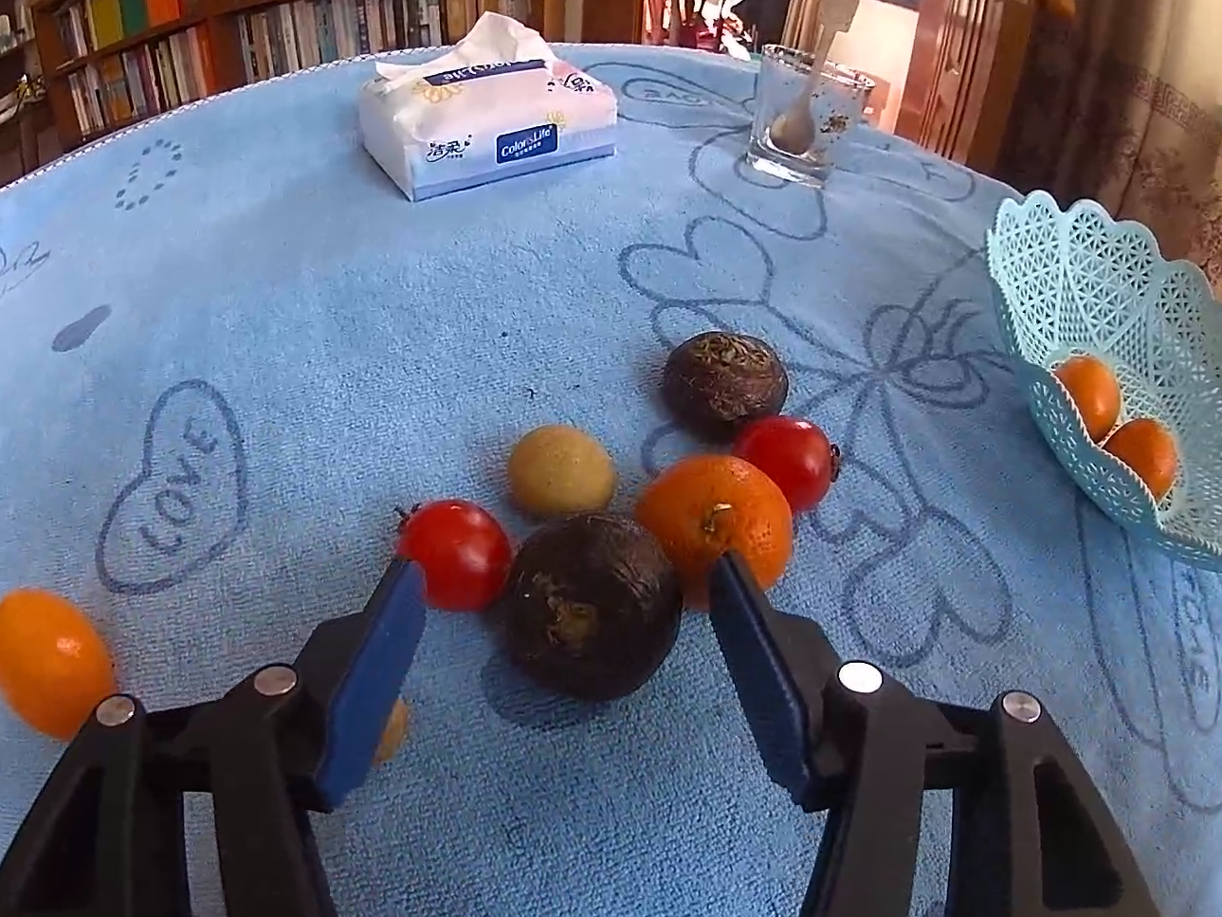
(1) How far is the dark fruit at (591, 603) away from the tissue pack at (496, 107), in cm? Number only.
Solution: 24.5
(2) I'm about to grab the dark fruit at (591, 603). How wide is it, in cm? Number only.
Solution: 3.7
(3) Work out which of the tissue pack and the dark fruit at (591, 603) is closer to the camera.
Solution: dark fruit
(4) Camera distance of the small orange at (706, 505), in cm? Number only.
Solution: 12.4
